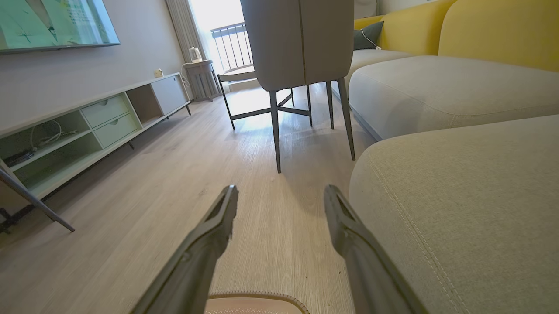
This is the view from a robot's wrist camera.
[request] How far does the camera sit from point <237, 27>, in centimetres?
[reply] 349.4
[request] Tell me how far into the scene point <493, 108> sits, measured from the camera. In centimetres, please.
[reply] 55.0
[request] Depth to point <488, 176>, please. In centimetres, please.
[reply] 29.9
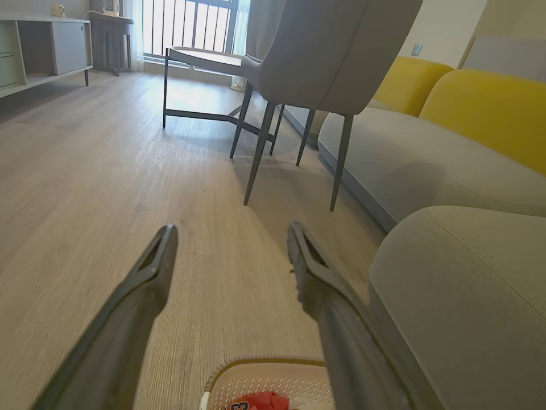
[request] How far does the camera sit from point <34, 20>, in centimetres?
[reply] 129.9
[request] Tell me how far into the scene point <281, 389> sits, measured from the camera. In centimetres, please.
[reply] 48.8
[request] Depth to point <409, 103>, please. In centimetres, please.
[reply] 198.0
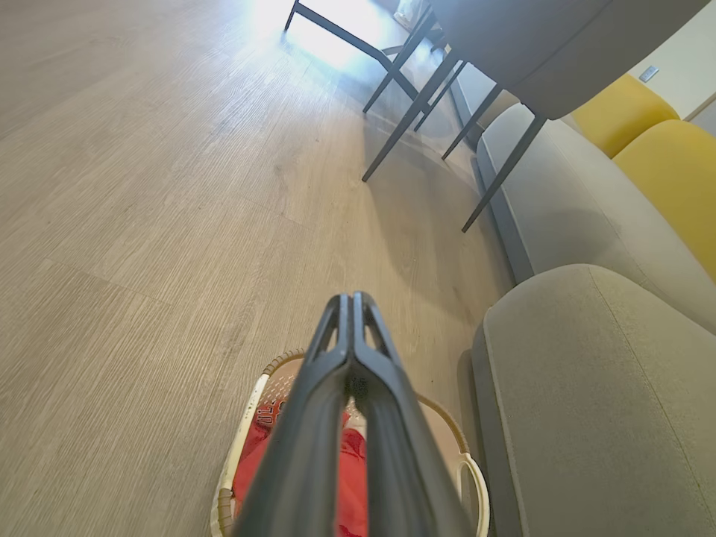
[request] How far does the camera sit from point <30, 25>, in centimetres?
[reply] 77.2
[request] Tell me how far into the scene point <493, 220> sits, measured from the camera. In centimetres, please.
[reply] 138.0
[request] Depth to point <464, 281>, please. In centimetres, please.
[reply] 101.1
